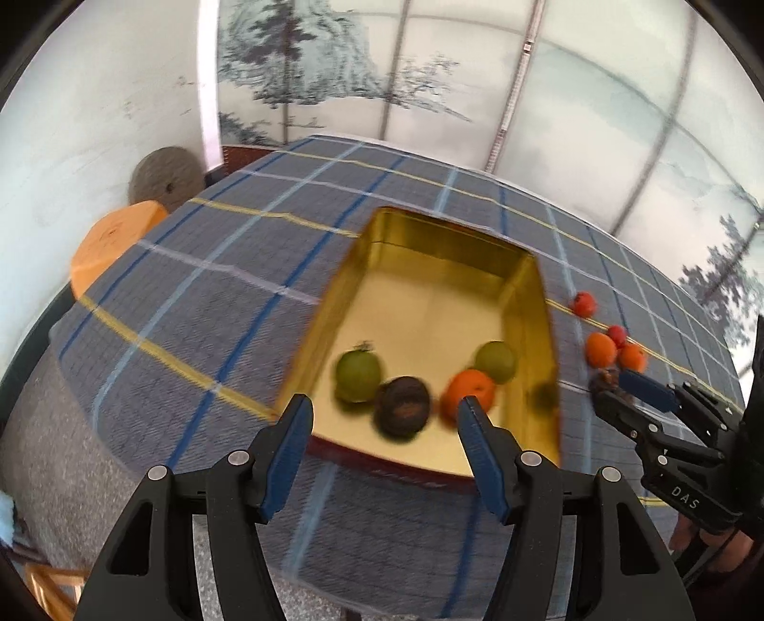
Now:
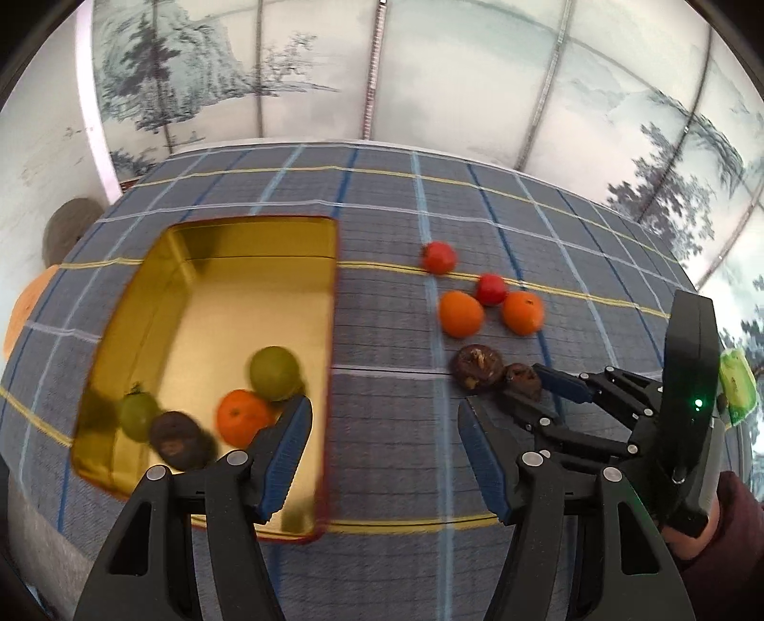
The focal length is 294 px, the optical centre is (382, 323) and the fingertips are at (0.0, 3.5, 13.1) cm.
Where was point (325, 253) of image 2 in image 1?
[508, 276]
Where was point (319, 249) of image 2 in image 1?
[506, 272]
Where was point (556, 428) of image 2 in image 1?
[661, 434]
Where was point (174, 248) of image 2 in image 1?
[376, 227]
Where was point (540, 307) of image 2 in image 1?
[645, 358]
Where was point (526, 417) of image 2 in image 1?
[632, 423]
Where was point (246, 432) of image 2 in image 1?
[486, 404]
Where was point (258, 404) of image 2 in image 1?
[491, 385]
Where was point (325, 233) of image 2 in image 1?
[517, 261]
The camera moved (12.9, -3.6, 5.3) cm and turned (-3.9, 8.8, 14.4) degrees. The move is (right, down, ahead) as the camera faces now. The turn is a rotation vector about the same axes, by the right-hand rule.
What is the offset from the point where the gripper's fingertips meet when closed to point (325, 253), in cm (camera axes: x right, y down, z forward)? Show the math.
Match in image 1: (508, 276)
Lens distortion: too large to triangulate
Depth ≈ 26.8 cm
Right of the camera ≈ -5.4 cm
Down from the camera ≈ -6.6 cm
From the fingertips = (right, down, depth) − fingertips = (-5.4, -6.6, 26.8) − (0.0, 3.5, 13.1) = (-5.4, -10.1, 13.7) cm
Between the fingers? no
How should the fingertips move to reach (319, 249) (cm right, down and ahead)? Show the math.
Match in image 1: (506, 272)
Lens distortion: too large to triangulate
Depth ≈ 26.5 cm
Right of the camera ≈ -6.0 cm
Down from the camera ≈ -7.0 cm
From the fingertips = (right, down, depth) − fingertips = (-6.0, -7.0, 26.5) − (0.0, 3.5, 13.1) = (-6.0, -10.5, 13.4) cm
Between the fingers? no
